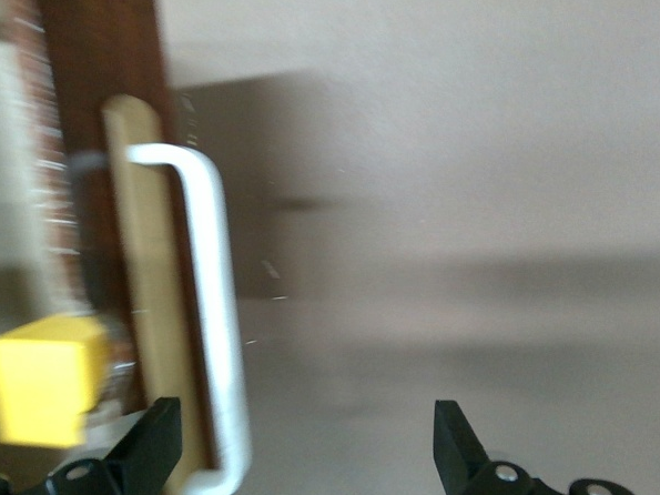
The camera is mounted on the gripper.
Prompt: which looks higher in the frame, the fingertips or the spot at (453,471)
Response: the fingertips

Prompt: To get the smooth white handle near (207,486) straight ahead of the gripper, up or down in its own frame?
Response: down

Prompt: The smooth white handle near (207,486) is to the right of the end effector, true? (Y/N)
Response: N

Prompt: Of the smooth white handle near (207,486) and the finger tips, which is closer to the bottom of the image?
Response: the smooth white handle near (207,486)

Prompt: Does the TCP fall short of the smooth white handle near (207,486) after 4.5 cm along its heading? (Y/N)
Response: N

